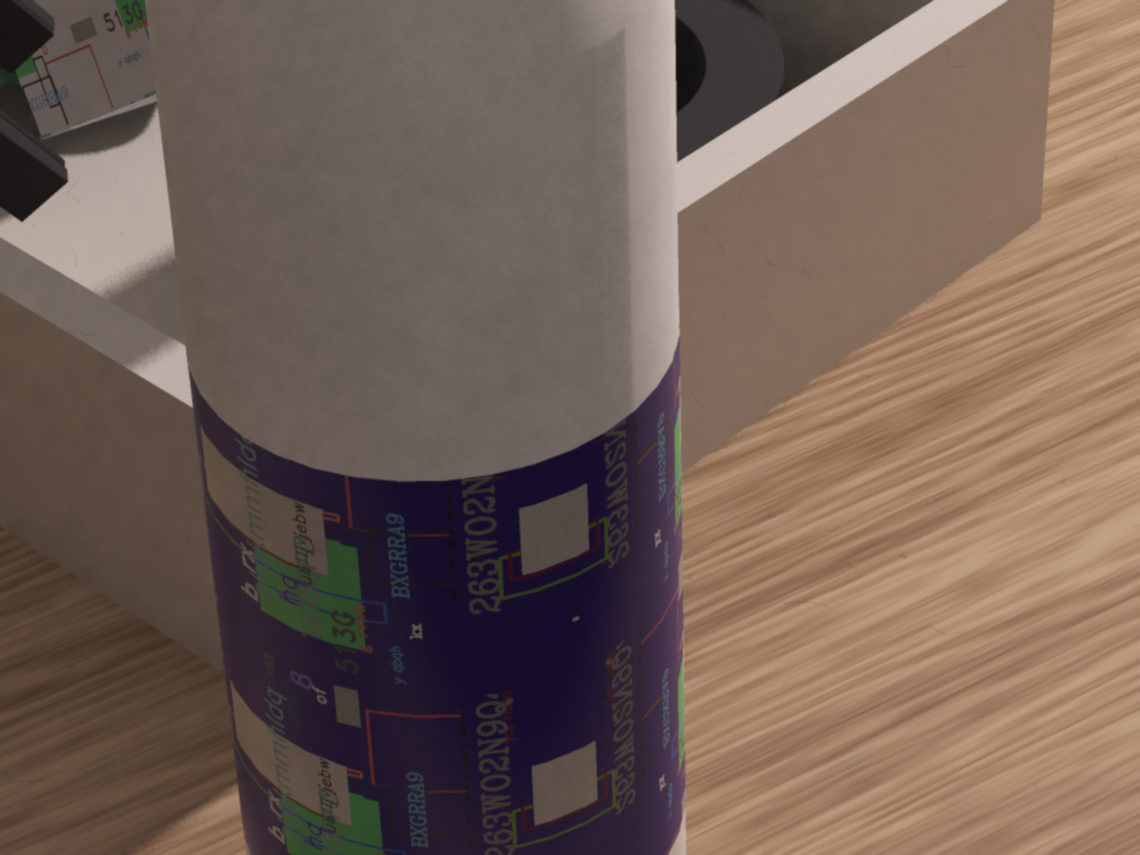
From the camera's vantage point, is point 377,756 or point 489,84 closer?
point 489,84

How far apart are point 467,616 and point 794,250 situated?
0.811 ft

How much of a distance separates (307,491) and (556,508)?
0.043 meters

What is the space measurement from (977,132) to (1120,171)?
2.90 inches

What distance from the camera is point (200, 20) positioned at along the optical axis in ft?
1.865

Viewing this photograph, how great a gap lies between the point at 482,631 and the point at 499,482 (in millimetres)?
33

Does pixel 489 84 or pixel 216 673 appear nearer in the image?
pixel 489 84

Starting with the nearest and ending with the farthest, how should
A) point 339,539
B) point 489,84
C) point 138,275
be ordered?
1. point 489,84
2. point 339,539
3. point 138,275

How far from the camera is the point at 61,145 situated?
966mm

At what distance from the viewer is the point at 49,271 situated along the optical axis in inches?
31.31

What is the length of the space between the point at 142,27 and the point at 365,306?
0.717 ft

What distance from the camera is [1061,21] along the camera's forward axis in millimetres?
1007

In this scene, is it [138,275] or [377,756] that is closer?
[377,756]

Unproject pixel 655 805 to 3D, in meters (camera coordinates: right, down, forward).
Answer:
(0.016, 0.072, 0.682)

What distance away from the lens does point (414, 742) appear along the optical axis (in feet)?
2.107

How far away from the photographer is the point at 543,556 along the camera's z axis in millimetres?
621

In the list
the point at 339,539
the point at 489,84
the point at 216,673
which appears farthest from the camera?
the point at 216,673

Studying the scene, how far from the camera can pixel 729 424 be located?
0.859 m

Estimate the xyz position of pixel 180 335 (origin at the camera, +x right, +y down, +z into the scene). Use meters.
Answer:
(-0.097, -0.023, 0.897)

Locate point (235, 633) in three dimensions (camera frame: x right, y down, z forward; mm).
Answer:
(-61, 38, 656)

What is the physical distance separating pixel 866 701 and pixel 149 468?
16.5 cm

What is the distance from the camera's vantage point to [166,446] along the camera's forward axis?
0.770 meters

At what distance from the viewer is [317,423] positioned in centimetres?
60.2
